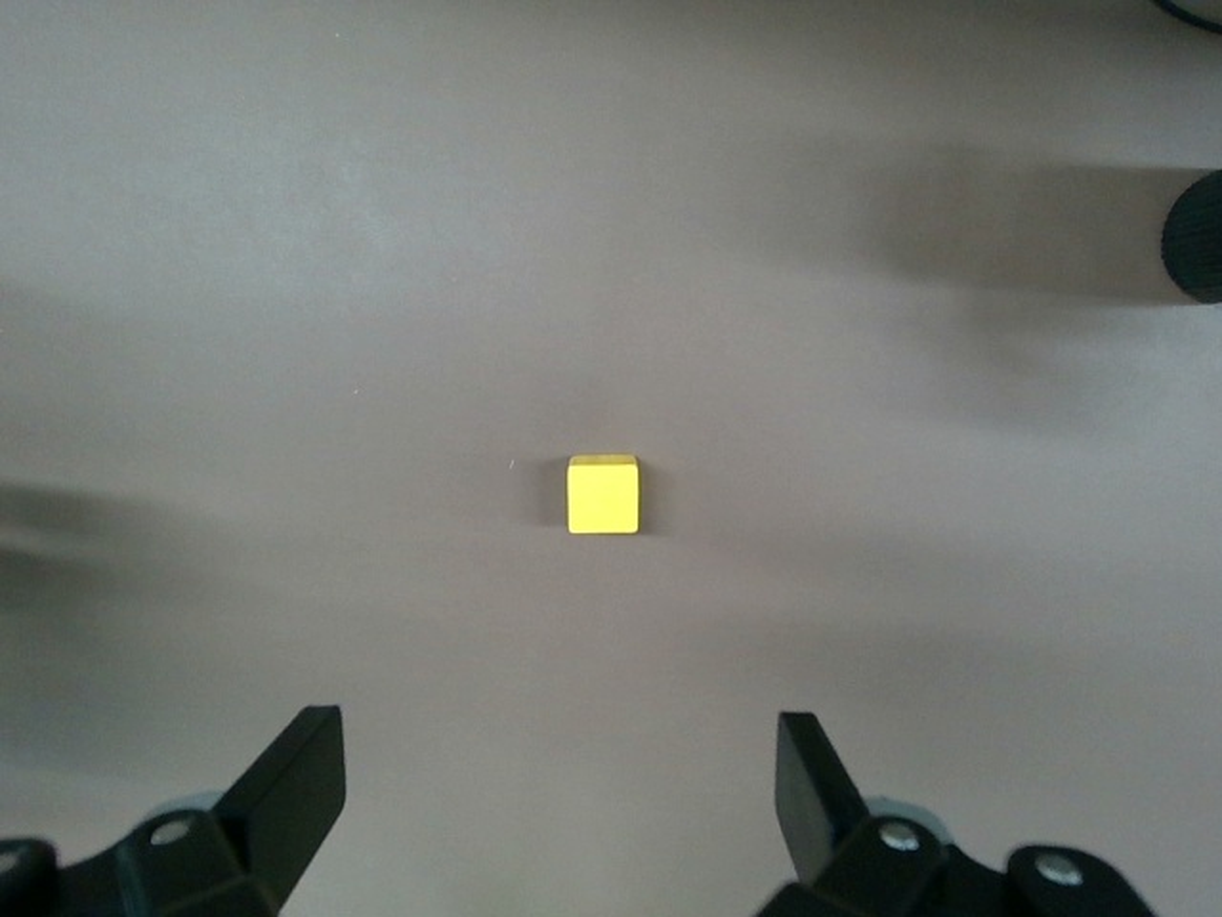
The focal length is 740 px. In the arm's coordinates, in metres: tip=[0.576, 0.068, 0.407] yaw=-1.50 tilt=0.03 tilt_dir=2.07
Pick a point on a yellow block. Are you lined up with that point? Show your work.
Yellow block: at (602, 497)
Spot straight below the gripper: (608, 481)
Gap right in the image ≈ -0.005 m
Gap up in the image ≈ -0.012 m
Image right, in the arm's axes = (cos(yaw), sin(yaw)) = (cos(-1.50), sin(-1.50)) = (0.071, -0.997)
Image up, in the arm's axes = (-sin(yaw), cos(yaw)) = (0.997, 0.071)
Move = gap right × image right + gap up × image up = -0.005 × (0.071, -0.997) + (-0.012) × (0.997, 0.071) = (-0.012, 0.004) m
New position = tip + move = (0.576, 0.068) + (-0.012, 0.004) = (0.564, 0.072) m
Length of the move = √((-0.012)² + 0.004²) = 0.013 m
Lined up (within 0.02 m)? 0.013 < 0.02, so yes
